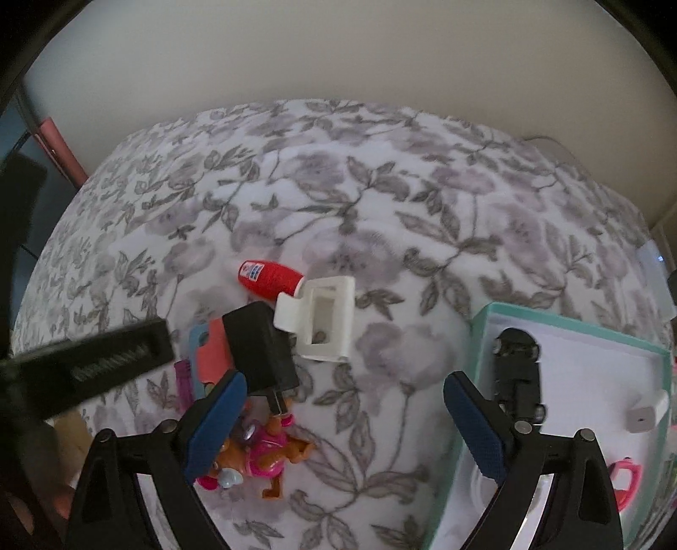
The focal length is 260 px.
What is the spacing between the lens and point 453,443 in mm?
140

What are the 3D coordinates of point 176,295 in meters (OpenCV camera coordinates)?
(-0.154, -0.003, 0.205)

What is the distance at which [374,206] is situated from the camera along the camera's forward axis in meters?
0.22

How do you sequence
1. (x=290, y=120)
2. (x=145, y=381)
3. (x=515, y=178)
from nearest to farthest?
(x=145, y=381)
(x=515, y=178)
(x=290, y=120)

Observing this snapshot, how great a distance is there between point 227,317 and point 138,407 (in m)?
0.14

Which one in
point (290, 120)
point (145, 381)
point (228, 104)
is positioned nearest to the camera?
point (145, 381)

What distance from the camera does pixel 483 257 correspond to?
0.628 feet

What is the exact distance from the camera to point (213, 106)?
389 mm

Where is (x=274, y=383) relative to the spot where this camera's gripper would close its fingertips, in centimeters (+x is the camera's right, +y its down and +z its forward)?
(-3.9, 1.1, 0.7)

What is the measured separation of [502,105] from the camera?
256 mm

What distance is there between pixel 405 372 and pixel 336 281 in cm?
7.6

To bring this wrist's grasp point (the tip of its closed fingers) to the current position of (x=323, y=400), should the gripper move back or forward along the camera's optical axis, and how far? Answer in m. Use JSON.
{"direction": "forward", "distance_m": 0.033}

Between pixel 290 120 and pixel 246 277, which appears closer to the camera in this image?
pixel 246 277

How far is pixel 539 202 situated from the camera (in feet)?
0.70

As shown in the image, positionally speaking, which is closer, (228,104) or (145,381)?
(145,381)

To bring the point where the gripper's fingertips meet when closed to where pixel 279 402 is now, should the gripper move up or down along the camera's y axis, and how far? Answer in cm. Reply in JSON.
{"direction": "down", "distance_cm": 2.5}

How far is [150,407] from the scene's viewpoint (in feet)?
0.54

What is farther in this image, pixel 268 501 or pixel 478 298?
pixel 478 298

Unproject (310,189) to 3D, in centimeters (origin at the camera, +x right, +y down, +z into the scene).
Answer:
(-3.1, -10.4, 23.3)

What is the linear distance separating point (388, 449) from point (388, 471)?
1.6cm

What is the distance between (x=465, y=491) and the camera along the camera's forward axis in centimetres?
12.4

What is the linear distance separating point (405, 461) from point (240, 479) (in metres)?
0.10

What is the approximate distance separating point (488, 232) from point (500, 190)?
0.227 feet

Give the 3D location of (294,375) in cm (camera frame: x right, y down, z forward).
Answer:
(-3.1, 5.0, 16.0)

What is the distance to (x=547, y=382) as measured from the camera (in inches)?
5.69

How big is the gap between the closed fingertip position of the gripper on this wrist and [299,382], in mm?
54

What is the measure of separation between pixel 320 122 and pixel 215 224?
20.1cm
